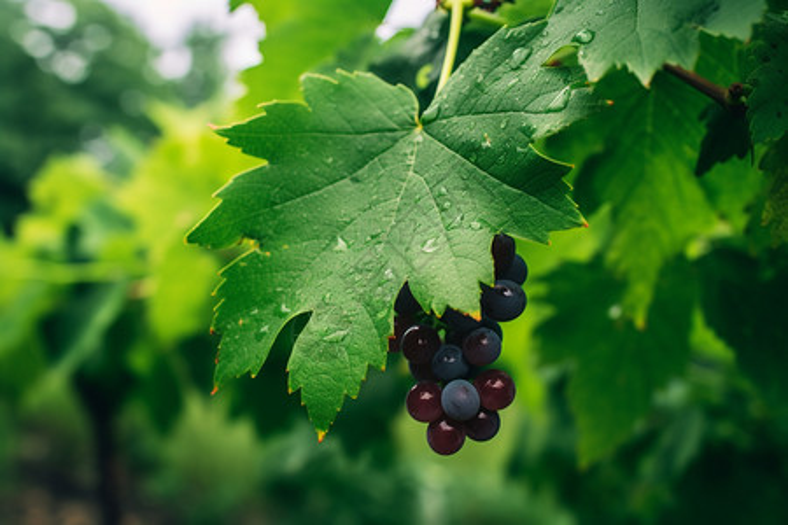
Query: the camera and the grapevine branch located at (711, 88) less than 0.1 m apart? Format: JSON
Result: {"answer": false}
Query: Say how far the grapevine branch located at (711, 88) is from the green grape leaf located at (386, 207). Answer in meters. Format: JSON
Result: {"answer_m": 0.125}
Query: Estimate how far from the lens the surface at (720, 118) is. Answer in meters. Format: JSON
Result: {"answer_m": 0.330}
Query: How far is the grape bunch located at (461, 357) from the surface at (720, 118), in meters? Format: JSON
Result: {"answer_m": 0.126}
